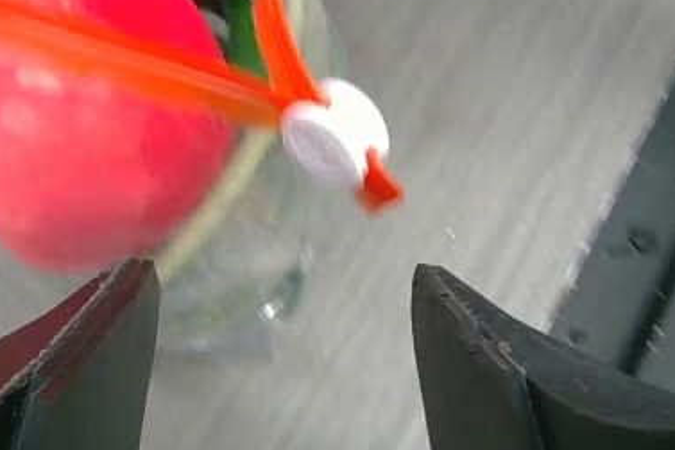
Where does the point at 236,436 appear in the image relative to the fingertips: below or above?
below
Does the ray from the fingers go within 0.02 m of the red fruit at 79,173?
no
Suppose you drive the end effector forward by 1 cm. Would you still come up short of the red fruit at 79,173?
yes
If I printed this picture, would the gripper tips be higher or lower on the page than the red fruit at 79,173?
lower
